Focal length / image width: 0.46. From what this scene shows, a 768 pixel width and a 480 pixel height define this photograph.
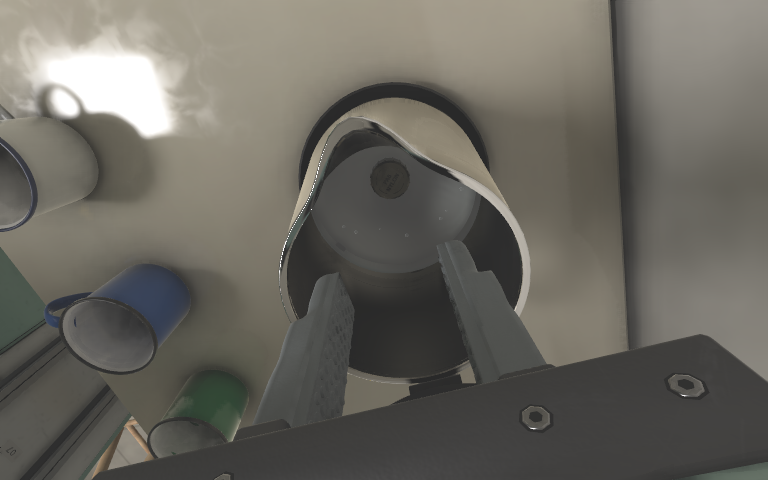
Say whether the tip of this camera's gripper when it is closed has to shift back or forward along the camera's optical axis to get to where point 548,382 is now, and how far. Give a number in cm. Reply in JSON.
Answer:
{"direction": "back", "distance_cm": 9.4}

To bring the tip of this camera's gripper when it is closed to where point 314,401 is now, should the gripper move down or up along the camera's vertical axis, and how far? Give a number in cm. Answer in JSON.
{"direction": "down", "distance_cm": 2.4}

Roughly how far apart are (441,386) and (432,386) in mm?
10

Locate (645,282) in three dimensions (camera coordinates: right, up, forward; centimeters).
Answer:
(28.3, -4.6, 39.9)

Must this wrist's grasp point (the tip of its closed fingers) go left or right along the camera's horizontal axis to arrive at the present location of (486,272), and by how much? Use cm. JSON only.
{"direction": "right", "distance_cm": 2.8}

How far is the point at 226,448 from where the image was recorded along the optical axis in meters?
0.07

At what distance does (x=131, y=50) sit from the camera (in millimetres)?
324

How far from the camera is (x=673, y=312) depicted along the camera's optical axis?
0.36 m

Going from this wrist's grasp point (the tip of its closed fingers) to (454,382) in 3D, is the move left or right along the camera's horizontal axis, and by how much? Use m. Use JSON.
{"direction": "right", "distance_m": 0.033}

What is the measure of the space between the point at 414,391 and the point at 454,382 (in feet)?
0.07

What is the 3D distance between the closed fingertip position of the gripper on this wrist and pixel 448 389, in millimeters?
70

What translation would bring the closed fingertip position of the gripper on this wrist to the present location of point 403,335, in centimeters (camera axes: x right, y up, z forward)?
(0.9, -4.6, 8.9)

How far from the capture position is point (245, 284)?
0.42 meters

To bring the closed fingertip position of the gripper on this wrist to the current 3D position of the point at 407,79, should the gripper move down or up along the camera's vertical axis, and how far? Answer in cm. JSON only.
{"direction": "up", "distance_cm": 16.1}

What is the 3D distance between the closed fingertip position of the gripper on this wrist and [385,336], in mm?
99

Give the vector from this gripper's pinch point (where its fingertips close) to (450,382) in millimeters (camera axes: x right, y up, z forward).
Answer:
(31, -58, 40)

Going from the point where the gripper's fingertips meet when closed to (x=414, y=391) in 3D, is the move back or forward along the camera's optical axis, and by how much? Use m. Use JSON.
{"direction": "forward", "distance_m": 0.042}

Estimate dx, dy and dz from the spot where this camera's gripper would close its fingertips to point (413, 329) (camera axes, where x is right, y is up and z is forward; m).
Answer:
(0.016, -0.044, 0.095)

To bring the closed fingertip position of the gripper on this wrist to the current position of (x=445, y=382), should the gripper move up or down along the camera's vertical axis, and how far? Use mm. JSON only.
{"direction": "down", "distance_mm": 59}
